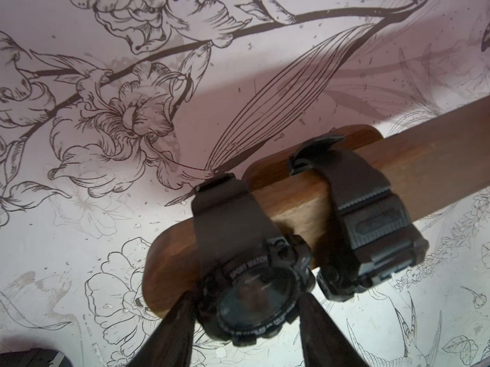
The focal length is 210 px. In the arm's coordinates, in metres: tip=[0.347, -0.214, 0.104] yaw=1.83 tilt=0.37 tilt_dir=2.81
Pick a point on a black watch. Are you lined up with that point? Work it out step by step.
Black watch: pixel (256, 273)
Going straight down, the gripper lands at: (249, 304)
Gap right in the picture ≈ 0.001 m
Gap up in the picture ≈ 0.022 m
Picture right, in the arm's axes = (cos(yaw), sin(yaw)) = (cos(1.83), sin(1.83)) = (-0.256, 0.967)
Picture up, in the arm's axes = (-sin(yaw), cos(yaw)) = (-0.967, -0.256)
Move = gap right × picture right + gap up × picture up = 0.001 × (-0.256, 0.967) + 0.022 × (-0.967, -0.256) = (-0.022, -0.005) m
Target = tip + move = (0.347, -0.214) + (-0.022, -0.005) = (0.325, -0.219) m
Length of the move = √((-0.022)² + (-0.005)²) = 0.023 m
Lined up (within 0.02 m)? 0.023 ≥ 0.02, so no
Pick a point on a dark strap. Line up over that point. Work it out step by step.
Dark strap: pixel (233, 225)
Going straight down, the gripper lands at: (249, 304)
Gap right in the picture ≈ -0.007 m
Gap up in the picture ≈ 0.036 m
Picture right, in the arm's axes = (cos(yaw), sin(yaw)) = (cos(1.83), sin(1.83)) = (-0.256, 0.967)
Picture up, in the arm's axes = (-sin(yaw), cos(yaw)) = (-0.967, -0.256)
Move = gap right × picture right + gap up × picture up = -0.007 × (-0.256, 0.967) + 0.036 × (-0.967, -0.256) = (-0.033, -0.016) m
Target = tip + move = (0.347, -0.214) + (-0.033, -0.016) = (0.314, -0.230) m
Length of the move = √((-0.033)² + (-0.016)²) = 0.037 m
Already lined up (within 0.02 m)? 0.037 ≥ 0.02, so no
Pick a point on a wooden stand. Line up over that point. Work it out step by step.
Wooden stand: pixel (478, 144)
Going straight down, the gripper lands at: (249, 304)
Gap right in the picture ≈ 0.123 m
Gap up in the picture ≈ 0.067 m
Picture right, in the arm's axes = (cos(yaw), sin(yaw)) = (cos(1.83), sin(1.83)) = (-0.256, 0.967)
Picture up, in the arm's axes = (-sin(yaw), cos(yaw)) = (-0.967, -0.256)
Move = gap right × picture right + gap up × picture up = 0.123 × (-0.256, 0.967) + 0.067 × (-0.967, -0.256) = (-0.096, 0.102) m
Target = tip + move = (0.347, -0.214) + (-0.096, 0.102) = (0.251, -0.112) m
Length of the move = √((-0.096)² + 0.102²) = 0.140 m
Already lined up (within 0.02 m)? 0.140 ≥ 0.02, so no
